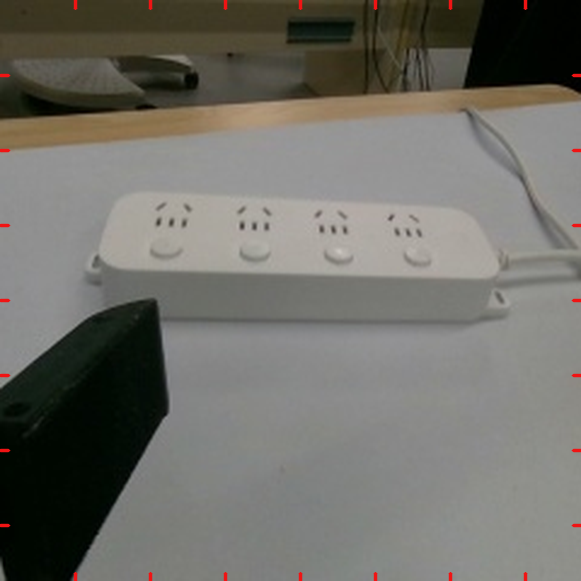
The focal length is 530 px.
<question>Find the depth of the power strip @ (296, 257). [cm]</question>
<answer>25.9</answer>
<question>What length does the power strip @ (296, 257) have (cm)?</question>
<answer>19.9</answer>
